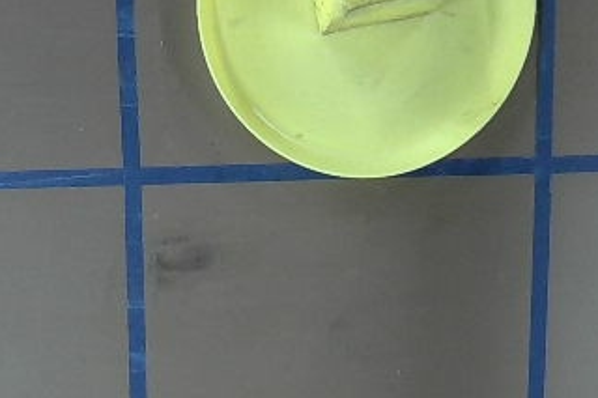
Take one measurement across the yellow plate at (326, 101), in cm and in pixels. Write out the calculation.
Physical size ~ 18.3 cm
Edge pixels: (199, 27), (531, 27)
Apparent size = 531 - 199 = 332 px
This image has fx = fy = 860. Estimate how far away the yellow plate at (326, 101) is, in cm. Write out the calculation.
Depth = focal length * physical size / apparent size = 860 * 18.3 / 332 = 47.4 cm
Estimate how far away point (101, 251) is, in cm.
49.7
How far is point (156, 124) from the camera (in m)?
0.488
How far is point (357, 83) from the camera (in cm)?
48.6
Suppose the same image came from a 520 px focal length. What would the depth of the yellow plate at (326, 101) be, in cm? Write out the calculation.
Depth = focal length * physical size / apparent size = 520 * 18.3 / 332 = 28.7 cm
